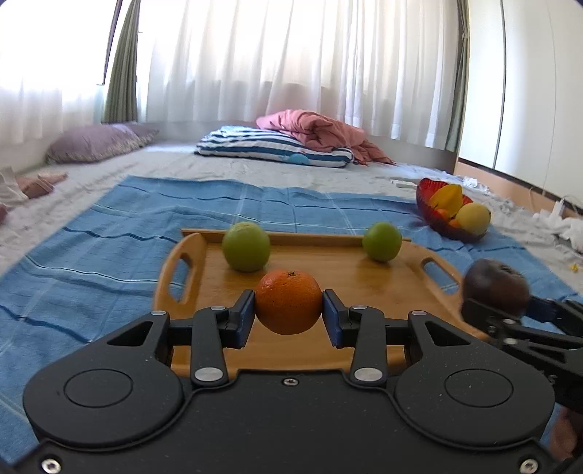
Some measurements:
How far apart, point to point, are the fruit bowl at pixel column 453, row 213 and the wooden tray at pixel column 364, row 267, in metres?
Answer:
~0.355 m
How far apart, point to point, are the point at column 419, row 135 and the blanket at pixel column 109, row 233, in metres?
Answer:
~1.920 m
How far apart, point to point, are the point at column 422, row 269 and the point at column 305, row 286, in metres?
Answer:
~0.301 m
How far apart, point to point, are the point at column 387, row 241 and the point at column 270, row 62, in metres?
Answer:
~1.526 m
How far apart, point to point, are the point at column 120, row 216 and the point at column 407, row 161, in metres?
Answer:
~1.825 m
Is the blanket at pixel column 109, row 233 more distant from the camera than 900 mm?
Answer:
no
